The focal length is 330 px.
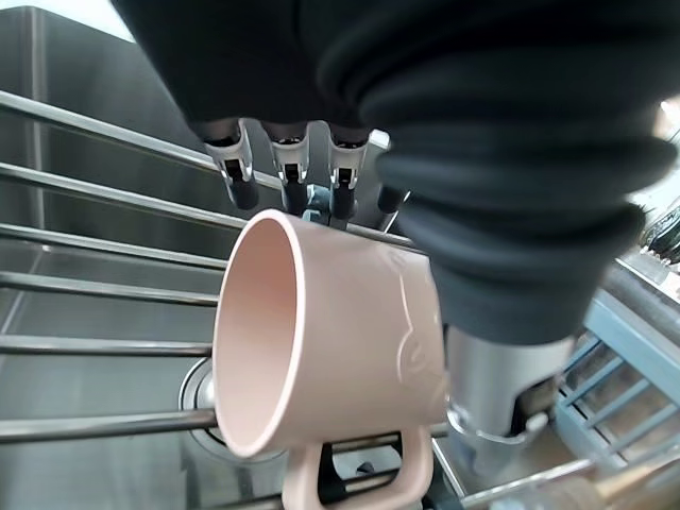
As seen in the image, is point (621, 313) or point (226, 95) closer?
point (226, 95)

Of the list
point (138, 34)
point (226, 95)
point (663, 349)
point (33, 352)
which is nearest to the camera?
point (138, 34)

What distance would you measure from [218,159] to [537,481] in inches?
7.64

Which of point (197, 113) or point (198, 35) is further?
point (197, 113)

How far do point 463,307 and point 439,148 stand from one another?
0.02 m

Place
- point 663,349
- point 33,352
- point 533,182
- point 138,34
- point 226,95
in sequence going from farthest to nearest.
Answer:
point 663,349 > point 33,352 > point 226,95 > point 138,34 > point 533,182

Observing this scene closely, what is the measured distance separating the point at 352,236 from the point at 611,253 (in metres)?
0.07

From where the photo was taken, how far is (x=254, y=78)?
0.08 meters

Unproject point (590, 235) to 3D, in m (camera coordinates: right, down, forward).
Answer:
(0.031, -0.005, 0.043)

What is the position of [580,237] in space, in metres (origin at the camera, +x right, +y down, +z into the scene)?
(0.030, -0.005, 0.043)

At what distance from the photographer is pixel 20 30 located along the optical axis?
0.660 feet

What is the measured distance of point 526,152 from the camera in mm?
41

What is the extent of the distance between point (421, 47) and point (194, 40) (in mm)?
51

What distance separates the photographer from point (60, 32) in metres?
0.21

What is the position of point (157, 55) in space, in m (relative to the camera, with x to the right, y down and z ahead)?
(-0.041, -0.048, 0.073)

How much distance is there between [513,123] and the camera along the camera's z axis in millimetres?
41

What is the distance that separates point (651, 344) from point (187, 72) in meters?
0.25

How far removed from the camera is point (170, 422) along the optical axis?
0.14 m

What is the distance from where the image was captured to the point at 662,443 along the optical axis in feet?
0.63

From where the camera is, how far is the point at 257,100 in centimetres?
9.6

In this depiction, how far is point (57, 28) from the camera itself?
20.9 cm

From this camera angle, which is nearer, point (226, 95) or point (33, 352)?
point (226, 95)

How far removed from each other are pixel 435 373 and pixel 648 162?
7.2 centimetres
